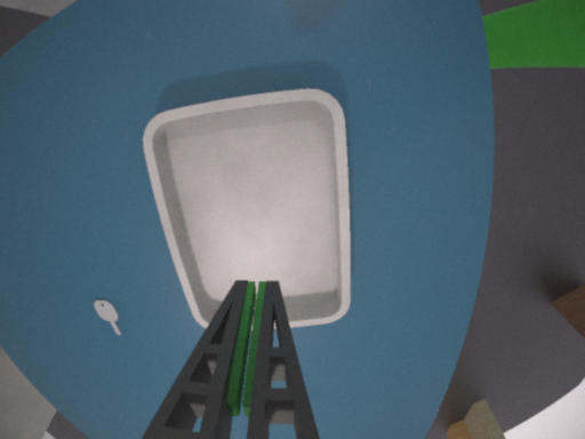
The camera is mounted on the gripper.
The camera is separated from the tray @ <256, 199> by 18.6 cm.
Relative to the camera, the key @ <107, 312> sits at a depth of 22.3 cm.
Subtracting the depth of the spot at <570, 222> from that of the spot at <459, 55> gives -103.1 cm.
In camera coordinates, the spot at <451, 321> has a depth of 24.6 cm.
